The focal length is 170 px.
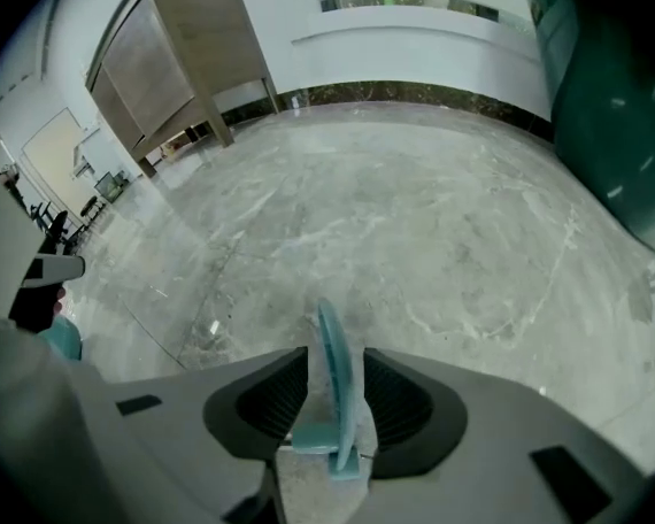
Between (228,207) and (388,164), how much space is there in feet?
0.937

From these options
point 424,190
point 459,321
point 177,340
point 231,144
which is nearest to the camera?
point 459,321

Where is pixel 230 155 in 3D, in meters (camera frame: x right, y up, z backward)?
(-0.298, 0.326, -0.451)

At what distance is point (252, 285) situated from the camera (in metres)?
0.177

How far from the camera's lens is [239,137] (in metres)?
0.582

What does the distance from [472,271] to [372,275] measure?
0.105 m

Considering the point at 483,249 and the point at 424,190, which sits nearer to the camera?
the point at 483,249

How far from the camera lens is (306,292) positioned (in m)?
0.163

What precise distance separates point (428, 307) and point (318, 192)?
0.682 feet

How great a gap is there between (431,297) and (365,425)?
0.118 metres

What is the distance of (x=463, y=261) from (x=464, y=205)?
0.099 m

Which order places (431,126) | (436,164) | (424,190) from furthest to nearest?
(431,126) > (436,164) > (424,190)

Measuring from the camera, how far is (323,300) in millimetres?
156

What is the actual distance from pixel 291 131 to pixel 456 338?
62.9 cm

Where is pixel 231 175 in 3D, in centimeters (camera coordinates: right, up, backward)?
(-22.2, 20.1, -35.4)

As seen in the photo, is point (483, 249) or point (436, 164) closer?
point (483, 249)

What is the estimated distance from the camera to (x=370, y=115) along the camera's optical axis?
1.548ft

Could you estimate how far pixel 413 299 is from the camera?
142 mm

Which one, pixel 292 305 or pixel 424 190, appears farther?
pixel 424 190

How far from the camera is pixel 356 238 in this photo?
7.44 inches

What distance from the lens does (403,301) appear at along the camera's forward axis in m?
0.142

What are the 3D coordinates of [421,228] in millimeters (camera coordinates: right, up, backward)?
(107, 40, -183)

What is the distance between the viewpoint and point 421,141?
31.5 cm
